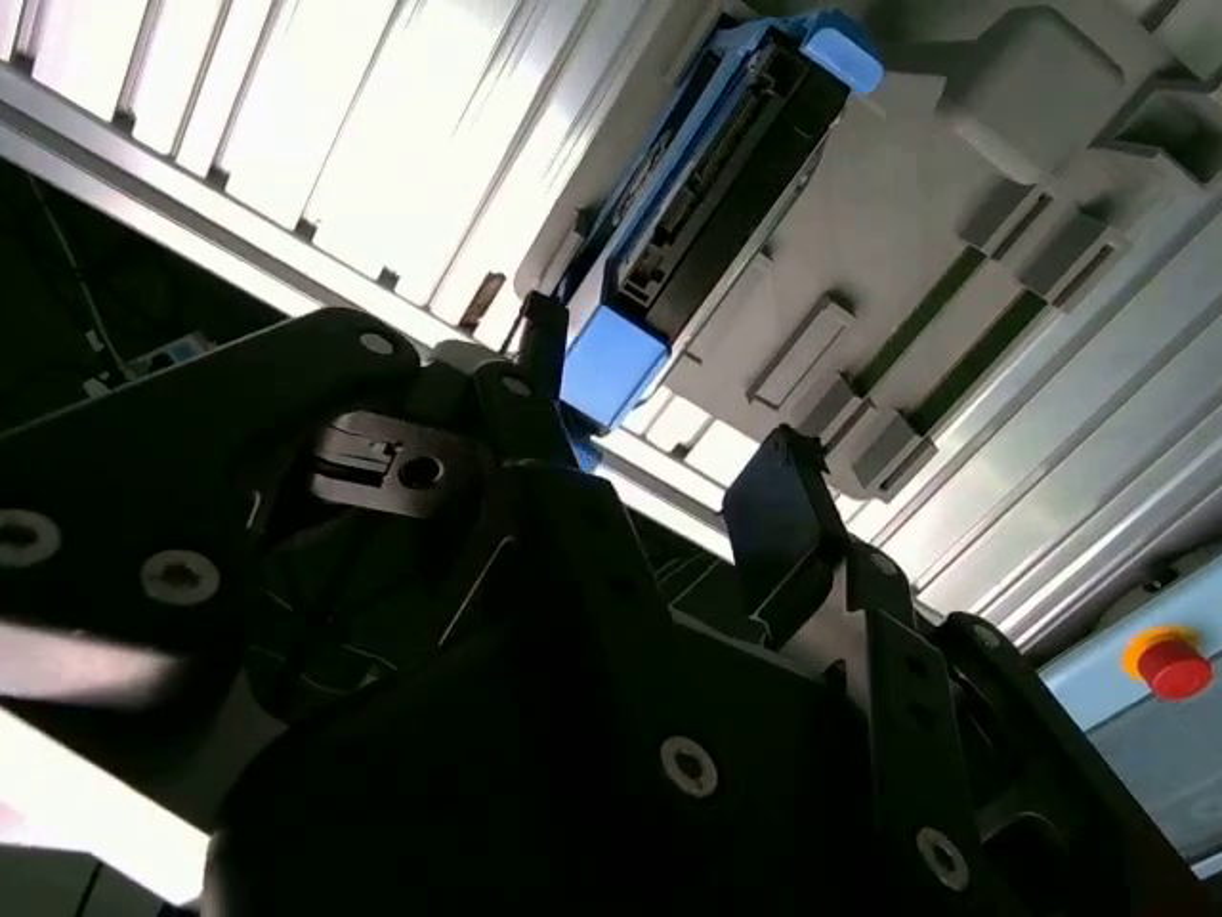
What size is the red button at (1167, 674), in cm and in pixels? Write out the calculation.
Actual size ~ 2.7 cm
Edges: (1150, 686), (1198, 654)
Apparent size = sqrt((1198 - 1150)**2 + (686 - 654)**2) = 58 px
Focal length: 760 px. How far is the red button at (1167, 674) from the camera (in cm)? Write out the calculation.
Distance = focal length * actual size / apparent size = 760 * 2.7 / 58 = 35.4 cm
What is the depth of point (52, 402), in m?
1.259
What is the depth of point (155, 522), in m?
0.066
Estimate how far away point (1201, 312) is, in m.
0.339
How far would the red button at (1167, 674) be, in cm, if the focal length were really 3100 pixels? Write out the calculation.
Distance = focal length * actual size / apparent size = 3100 * 2.7 / 58 = 144.3 cm
